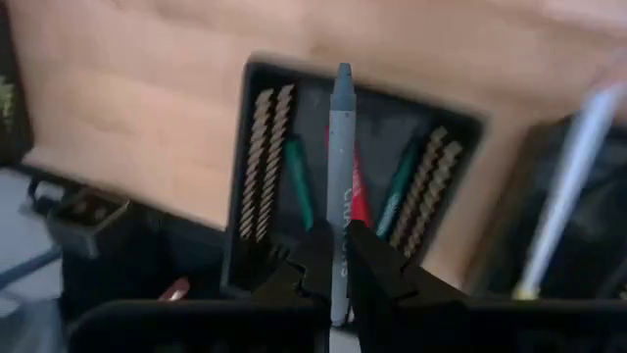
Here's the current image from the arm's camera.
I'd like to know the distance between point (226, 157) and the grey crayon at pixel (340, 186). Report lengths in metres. 0.152m.
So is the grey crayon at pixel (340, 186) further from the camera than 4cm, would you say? Yes.
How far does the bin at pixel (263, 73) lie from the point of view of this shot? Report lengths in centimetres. 15.1cm.
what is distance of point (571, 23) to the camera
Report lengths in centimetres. 15.4cm.
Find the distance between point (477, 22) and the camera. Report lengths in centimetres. 16.3cm.
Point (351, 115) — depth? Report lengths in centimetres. 9.8cm.
